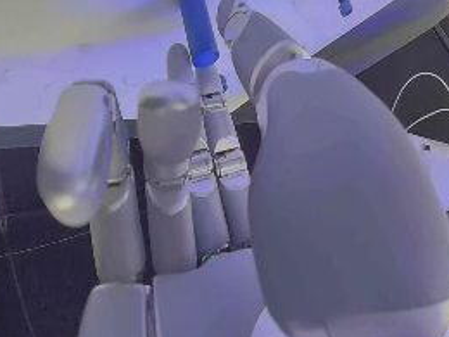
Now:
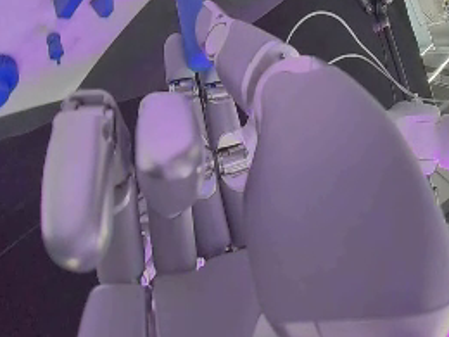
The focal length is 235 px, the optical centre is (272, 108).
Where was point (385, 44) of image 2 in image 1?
out of view
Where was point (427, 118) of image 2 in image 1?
out of view
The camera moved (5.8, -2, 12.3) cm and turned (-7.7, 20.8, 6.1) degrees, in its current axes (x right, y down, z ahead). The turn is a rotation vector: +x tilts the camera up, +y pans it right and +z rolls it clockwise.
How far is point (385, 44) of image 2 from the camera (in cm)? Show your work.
Same point in image 1: out of view, so can't triangulate
Estimated depth ≈ 62.4 cm
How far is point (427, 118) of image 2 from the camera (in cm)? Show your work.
Same point in image 1: out of view, so can't triangulate
Estimated depth ≈ 38.4 cm
